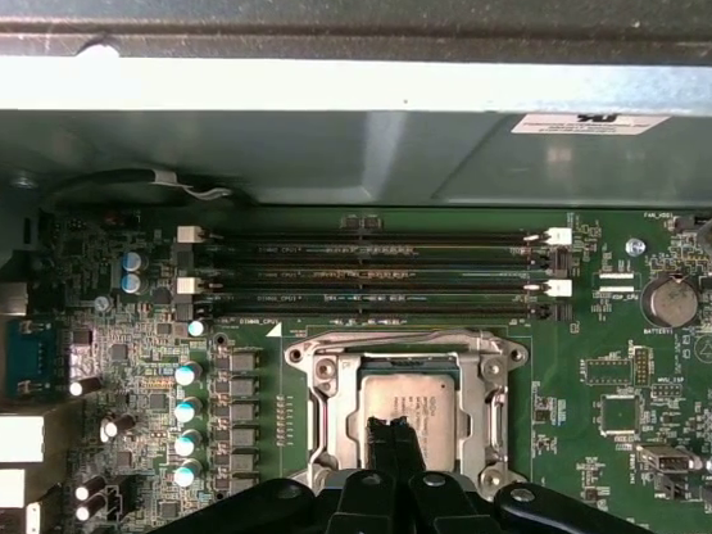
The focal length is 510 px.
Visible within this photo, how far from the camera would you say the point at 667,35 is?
0.07 metres

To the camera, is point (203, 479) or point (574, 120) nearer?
point (574, 120)

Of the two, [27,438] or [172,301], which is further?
[172,301]

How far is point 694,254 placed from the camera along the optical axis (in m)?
0.22

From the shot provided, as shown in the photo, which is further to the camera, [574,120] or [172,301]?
[172,301]

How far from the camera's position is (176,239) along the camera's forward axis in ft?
0.72

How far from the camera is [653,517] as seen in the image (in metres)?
0.22

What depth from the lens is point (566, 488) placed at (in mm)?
217

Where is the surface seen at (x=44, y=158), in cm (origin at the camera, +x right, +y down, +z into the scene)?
(-9.1, -3.2, 14.9)

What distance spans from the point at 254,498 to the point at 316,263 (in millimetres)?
123

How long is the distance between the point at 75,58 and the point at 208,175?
116mm

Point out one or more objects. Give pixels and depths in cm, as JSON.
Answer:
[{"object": "cpu", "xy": [408, 398], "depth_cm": 21.0}]

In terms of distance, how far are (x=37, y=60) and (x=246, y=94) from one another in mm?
29

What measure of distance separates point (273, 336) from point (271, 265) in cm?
3.1

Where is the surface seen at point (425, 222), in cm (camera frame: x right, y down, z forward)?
(3.0, -1.9, 22.0)

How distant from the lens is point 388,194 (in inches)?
7.80

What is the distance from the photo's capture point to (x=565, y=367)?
0.718 ft

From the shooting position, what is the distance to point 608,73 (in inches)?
2.73
